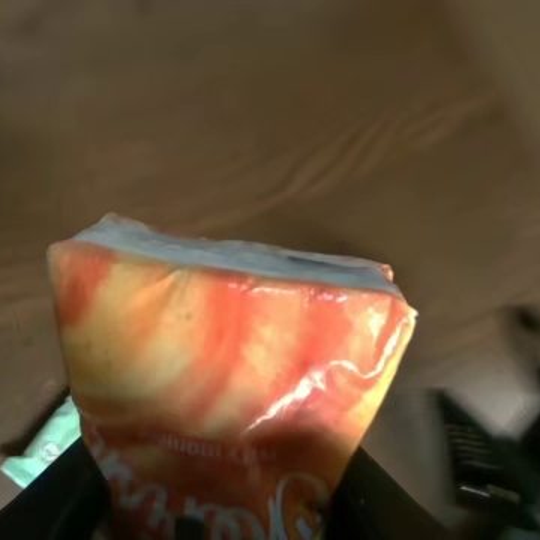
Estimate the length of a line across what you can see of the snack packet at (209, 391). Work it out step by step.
True size ≈ 4.6 cm
Edge pixels: (67, 367), (371, 420)
Size in pixels = √((371 - 67)² + (420 - 367)²) = 309 px
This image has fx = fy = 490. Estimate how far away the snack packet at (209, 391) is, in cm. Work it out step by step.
Distance = focal length · true size / size in pixels = 490 · 4.6 / 309 = 7.3 cm
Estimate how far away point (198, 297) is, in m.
0.069
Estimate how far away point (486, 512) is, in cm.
27.5
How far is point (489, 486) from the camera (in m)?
0.273
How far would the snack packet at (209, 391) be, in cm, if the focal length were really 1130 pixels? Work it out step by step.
Distance = focal length · true size / size in pixels = 1130 · 4.6 / 309 = 16.8 cm
